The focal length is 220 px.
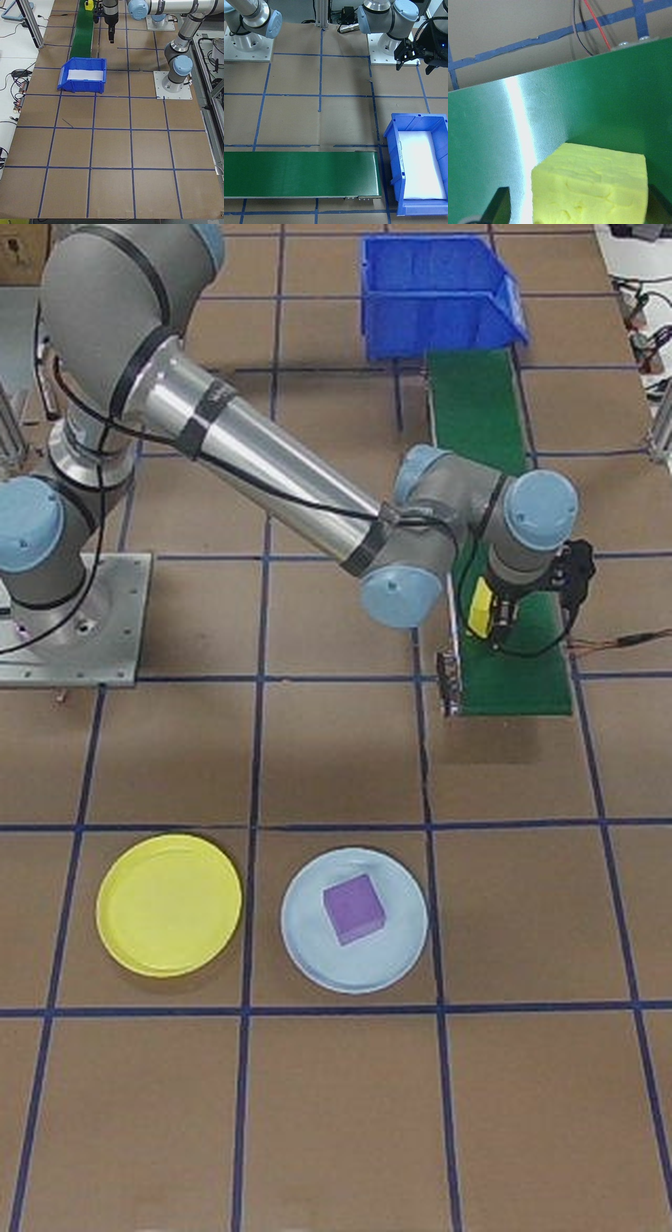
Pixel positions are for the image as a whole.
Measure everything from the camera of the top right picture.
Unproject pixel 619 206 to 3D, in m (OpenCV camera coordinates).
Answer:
(0.030, 0.049, 0.110)

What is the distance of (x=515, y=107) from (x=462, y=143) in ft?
0.235

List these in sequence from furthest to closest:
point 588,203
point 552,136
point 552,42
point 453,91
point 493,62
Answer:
point 493,62 > point 552,42 > point 453,91 > point 552,136 > point 588,203

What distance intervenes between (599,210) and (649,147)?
0.209 feet

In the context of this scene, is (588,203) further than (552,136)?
No

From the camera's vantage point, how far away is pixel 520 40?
247mm

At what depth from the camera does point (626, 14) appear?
207 mm

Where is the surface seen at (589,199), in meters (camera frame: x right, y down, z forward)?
(0.016, 0.046, 0.115)

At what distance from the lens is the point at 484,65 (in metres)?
0.268

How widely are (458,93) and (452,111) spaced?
0.019m

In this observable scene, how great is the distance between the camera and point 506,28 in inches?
9.85

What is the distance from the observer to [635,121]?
0.153 m

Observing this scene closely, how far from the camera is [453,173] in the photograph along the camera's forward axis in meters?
0.220

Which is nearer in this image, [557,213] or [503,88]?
[557,213]

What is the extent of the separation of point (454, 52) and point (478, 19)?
0.054 m

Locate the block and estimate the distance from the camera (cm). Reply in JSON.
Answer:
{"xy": [595, 187], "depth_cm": 11.3}

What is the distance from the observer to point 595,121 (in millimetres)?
163

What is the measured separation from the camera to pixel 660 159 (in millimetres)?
152
